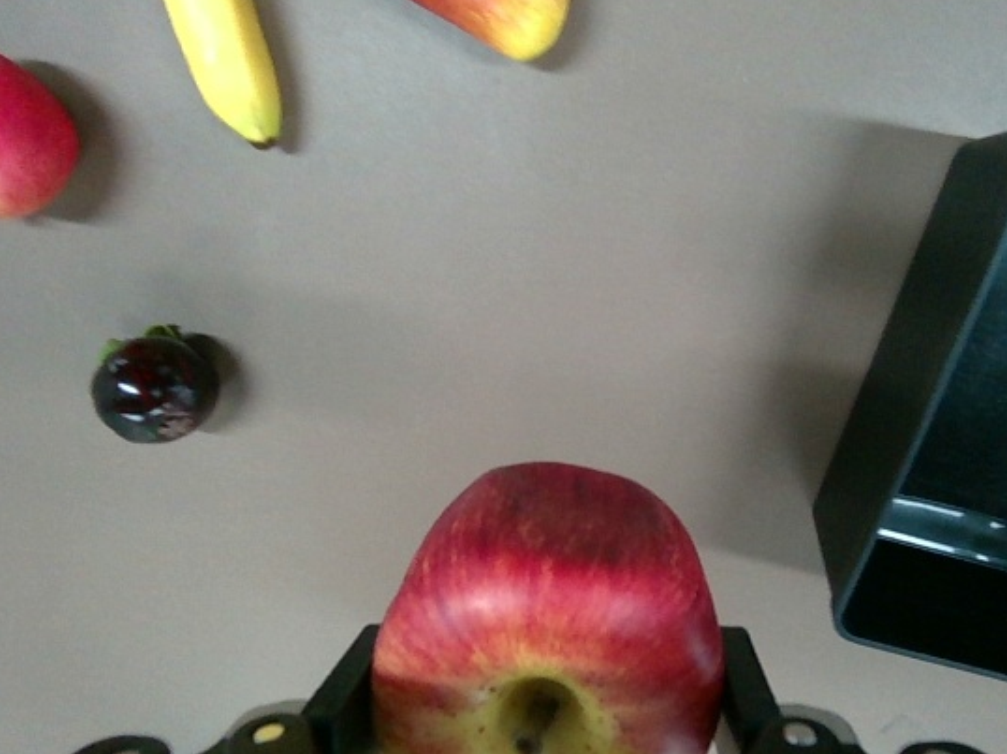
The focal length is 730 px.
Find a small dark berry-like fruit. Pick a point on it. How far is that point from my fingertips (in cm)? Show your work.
Where the fingertips would meet: pixel (553, 680), depth ≈ 16.4 cm
Small dark berry-like fruit: pixel (154, 390), depth ≈ 38.3 cm
Forward = object depth − fingertip depth = 38.3 − 16.4 = 21.9 cm
Right of the fingertips ≈ -22.6 cm
Down from the fingertips ≈ -7.1 cm
Distance = √(forward² + right² + down²) = √(21.9² + (-22.6)² + (-7.1)²) = 32.3 cm
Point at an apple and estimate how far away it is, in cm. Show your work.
Pixel: (549, 650)
Edge pixels: (375, 654), (721, 654)
Span in the image = 721 − 375 = 346 px
Real span ≈ 6.3 cm
Distance = focal length × real span / span in the image = 730 × 6.3 / 346 = 13.3 cm
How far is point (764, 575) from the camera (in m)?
0.45
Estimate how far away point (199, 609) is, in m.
0.49
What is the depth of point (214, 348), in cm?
42.2
